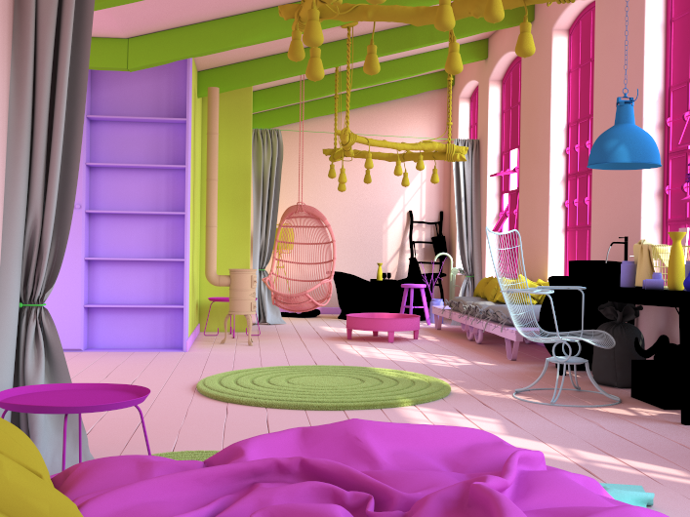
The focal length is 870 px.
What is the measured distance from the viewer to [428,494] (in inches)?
87.7

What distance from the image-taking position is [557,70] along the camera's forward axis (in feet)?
32.0

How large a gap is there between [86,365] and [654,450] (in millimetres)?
4947

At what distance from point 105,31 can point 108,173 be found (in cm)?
169

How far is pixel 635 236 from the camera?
7.53m

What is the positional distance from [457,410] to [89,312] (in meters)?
4.61

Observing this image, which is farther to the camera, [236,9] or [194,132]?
[194,132]

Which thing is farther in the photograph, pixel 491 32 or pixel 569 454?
pixel 491 32

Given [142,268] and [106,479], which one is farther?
[142,268]

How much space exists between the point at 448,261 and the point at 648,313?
24.1 ft

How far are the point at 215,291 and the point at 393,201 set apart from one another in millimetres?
4513

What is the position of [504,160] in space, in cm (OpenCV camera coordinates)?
(225, -139, 1224)

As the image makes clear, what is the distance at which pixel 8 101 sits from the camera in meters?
4.09

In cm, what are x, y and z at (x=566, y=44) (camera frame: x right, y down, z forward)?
(250, -242, 976)

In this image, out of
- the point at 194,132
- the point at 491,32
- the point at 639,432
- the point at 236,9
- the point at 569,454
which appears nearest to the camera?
the point at 569,454

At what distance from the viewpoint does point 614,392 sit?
653 cm

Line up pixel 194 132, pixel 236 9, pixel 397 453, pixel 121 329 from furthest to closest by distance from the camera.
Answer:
pixel 194 132 > pixel 121 329 > pixel 236 9 > pixel 397 453

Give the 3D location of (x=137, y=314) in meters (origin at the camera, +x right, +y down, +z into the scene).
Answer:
(-2.13, 0.58, 8.89)

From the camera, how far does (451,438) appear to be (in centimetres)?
284

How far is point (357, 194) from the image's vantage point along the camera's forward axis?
14389 mm

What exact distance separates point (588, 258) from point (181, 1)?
488 cm

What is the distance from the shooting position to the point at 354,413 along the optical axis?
5.54m

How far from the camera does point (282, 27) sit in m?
8.01
